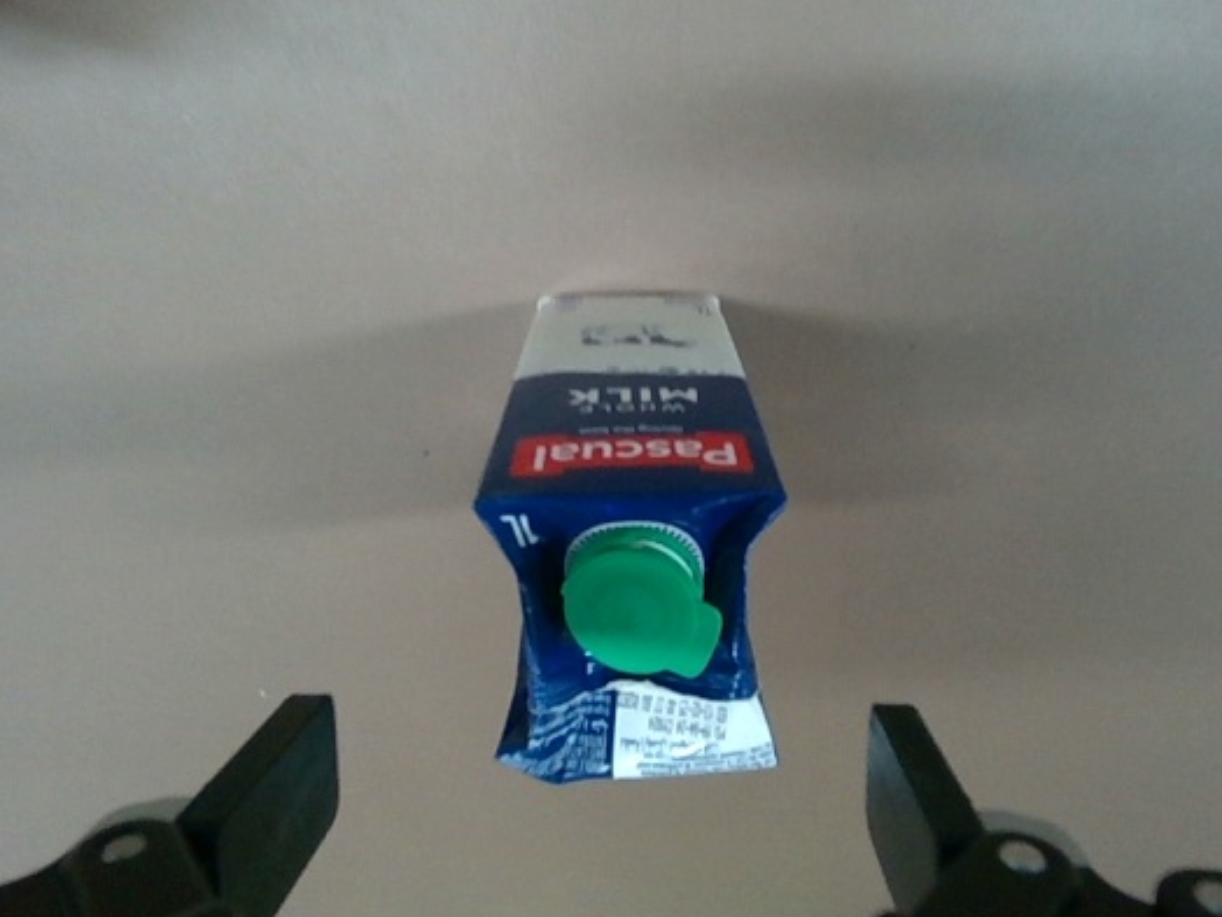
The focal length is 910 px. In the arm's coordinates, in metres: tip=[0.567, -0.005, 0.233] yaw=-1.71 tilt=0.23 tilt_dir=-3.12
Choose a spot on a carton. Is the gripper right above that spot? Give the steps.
Carton: at (633, 565)
Spot straight below the gripper: (606, 649)
Offset right in the image ≈ 0.007 m
Offset up in the image ≈ 0.020 m
Image right, in the arm's axes = (cos(yaw), sin(yaw)) = (cos(-1.71), sin(-1.71)) = (-0.139, -0.990)
Image up, in the arm's axes = (-sin(yaw), cos(yaw)) = (0.990, -0.139)
Move = offset right * image right + offset up * image up = 0.007 * (-0.139, -0.990) + 0.020 * (0.990, -0.139) = (0.019, -0.010) m
Target = tip + move = (0.567, -0.005) + (0.019, -0.010) = (0.586, -0.015) m
Length of the move = sqrt(0.019^2 + (-0.010)^2) = 0.021 m
Lined up (within 0.02 m)? 0.021 >= 0.02, so no
